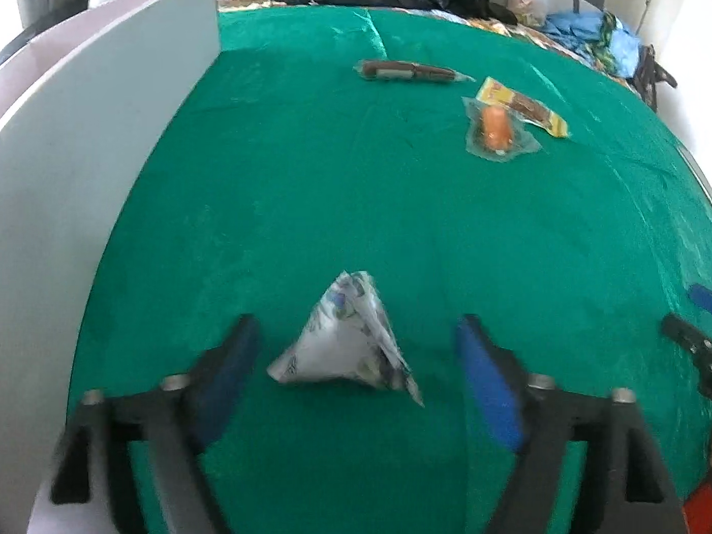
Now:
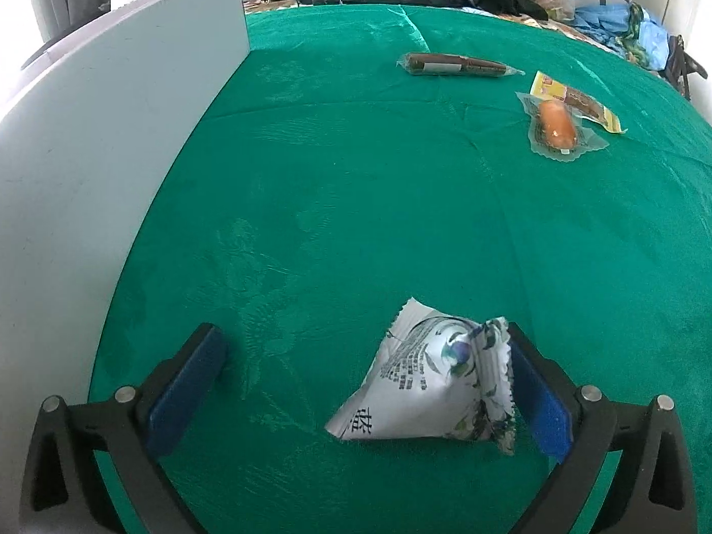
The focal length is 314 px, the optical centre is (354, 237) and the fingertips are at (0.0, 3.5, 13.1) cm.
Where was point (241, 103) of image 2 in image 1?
[210, 102]
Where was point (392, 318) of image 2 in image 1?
[326, 287]
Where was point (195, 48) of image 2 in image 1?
[171, 51]
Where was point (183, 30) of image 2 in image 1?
[162, 35]
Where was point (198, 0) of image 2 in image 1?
[178, 6]
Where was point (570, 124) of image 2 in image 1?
[509, 127]
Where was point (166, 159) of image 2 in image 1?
[144, 152]
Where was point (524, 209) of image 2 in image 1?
[451, 202]
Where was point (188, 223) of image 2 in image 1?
[162, 208]
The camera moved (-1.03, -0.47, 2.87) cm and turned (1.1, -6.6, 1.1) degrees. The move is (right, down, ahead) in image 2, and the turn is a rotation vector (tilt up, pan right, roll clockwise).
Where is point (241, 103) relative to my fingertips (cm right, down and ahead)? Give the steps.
In image 1: (210, 102)
Lens distortion: too large to triangulate
Estimated depth ≈ 21.2 cm
Right of the camera ≈ -8.6 cm
Down from the camera ≈ -10.2 cm
From the fingertips = (right, down, depth) − fingertips = (-8.6, -10.2, 21.2) − (0.0, 3.5, 13.1) = (-8.6, -13.7, 8.1) cm
If I closed now, would that point be between the fingertips? no
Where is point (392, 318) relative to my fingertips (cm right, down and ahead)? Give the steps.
In image 1: (326, 287)
Lens distortion: small
Corrected for the turn = (326, 287) rotated by (-1.1, 6.6, -1.1) degrees = (363, 293)
Disparity in x = 363 − 392 = -29 px
Pixels from centre = 363 − 354 = 9 px
Depth = (focal length × move right − pixels from centre × move ahead) / disparity = (314 × (-1.03) − 9 × 2.87) / (-29) = (-323.42 − 25.83) / (-29) = -349.25 / (-29) = 12.0 cm
Right of the camera = (x − centre x) × depth / focal length = (392 − 354) × 12.0 / 314 = 1.5 cm
Down from the camera = (y − centre y) × depth / focal length = (318 − 237) × 12.0 / 314 = 3.1 cm
From the fingertips = (right, down, depth) − fingertips = (1.5, 3.1, 12.0) − (0.0, 3.5, 13.1) = (1.5, -0.4, -1.1) cm
If I closed now, would that point be between the fingertips? yes
